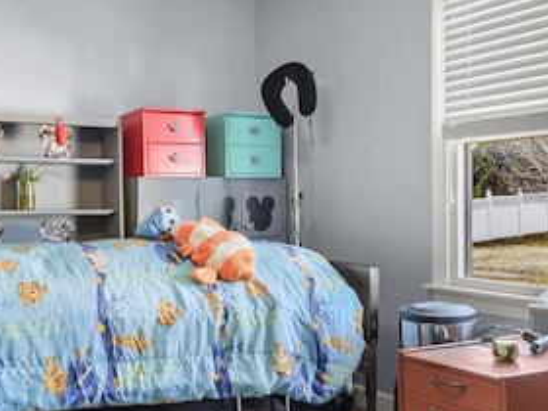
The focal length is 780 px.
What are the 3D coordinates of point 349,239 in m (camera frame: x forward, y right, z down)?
(4.40, 0.42, 0.19)

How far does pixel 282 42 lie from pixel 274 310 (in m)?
2.25

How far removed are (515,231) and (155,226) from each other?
5.44 feet

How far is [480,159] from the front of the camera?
3744mm

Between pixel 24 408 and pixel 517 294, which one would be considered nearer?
pixel 24 408

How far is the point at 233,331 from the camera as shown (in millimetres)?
3208

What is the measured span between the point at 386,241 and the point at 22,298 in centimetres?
196

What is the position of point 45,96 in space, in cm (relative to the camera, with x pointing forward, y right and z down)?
(451, -135, -64)

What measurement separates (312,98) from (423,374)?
2.22 metres

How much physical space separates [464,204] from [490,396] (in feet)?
5.04

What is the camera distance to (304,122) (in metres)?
4.74

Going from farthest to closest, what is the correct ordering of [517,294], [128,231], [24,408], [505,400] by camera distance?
[128,231] → [517,294] → [24,408] → [505,400]

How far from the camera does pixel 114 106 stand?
476cm

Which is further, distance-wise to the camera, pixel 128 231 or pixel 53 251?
pixel 128 231

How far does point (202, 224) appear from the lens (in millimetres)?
3395

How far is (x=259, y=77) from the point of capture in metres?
5.23

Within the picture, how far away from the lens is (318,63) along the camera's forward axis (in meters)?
4.61

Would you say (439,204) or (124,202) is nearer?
(439,204)

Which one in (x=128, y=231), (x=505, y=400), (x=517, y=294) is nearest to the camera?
(x=505, y=400)

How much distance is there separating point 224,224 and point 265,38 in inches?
52.0

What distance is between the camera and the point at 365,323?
11.9 feet

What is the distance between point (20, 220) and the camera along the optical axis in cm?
440

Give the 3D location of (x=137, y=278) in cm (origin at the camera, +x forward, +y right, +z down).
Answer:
(312, -55, 29)
